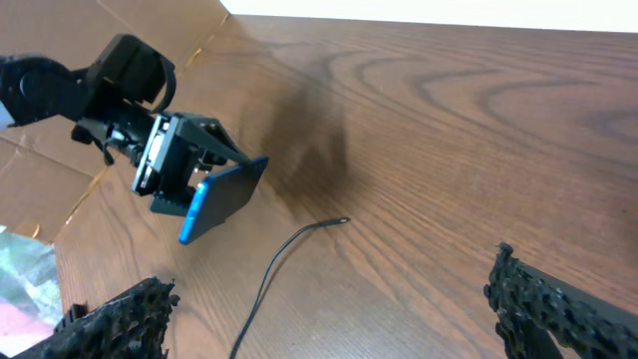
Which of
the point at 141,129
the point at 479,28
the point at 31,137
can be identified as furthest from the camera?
the point at 31,137

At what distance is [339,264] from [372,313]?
6.6 centimetres

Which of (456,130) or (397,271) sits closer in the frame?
(397,271)

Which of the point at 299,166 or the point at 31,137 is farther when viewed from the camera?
the point at 31,137

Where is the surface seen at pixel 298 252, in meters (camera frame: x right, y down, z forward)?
(-0.022, 0.094, 0.409)

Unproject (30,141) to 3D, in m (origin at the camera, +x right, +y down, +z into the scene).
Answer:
(-0.677, -0.087, 0.759)

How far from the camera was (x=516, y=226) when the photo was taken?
11.50 inches

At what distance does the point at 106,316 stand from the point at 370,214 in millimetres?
328

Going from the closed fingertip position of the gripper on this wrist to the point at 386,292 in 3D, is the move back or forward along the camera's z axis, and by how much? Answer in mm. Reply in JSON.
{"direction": "forward", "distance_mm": 233}

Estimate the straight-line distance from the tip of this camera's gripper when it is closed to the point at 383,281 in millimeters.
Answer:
260

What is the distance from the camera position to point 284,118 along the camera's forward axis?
1.818 feet

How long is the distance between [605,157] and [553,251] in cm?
9.7

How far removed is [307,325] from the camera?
35.7cm

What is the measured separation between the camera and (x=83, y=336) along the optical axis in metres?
0.064

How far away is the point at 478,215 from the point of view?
1.030 feet

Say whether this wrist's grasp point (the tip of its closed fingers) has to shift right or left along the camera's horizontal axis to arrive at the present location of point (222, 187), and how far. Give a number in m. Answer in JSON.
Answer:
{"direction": "left", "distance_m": 0.088}

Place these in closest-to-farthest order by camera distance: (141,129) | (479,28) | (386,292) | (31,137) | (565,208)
1. (565,208)
2. (386,292)
3. (141,129)
4. (479,28)
5. (31,137)

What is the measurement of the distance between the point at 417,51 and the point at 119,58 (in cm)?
38.0

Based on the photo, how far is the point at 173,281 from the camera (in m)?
0.513

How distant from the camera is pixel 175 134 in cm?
32.9

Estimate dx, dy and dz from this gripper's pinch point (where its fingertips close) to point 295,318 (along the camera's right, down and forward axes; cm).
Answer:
(-2.3, 12.6, 27.4)

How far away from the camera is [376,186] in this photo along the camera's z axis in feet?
1.286

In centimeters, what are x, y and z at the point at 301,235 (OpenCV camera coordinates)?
(-1.9, 7.5, 41.9)

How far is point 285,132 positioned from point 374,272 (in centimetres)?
28.4

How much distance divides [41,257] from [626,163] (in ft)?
3.948

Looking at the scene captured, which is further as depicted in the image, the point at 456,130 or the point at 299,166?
the point at 299,166

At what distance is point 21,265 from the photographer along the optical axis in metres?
0.858
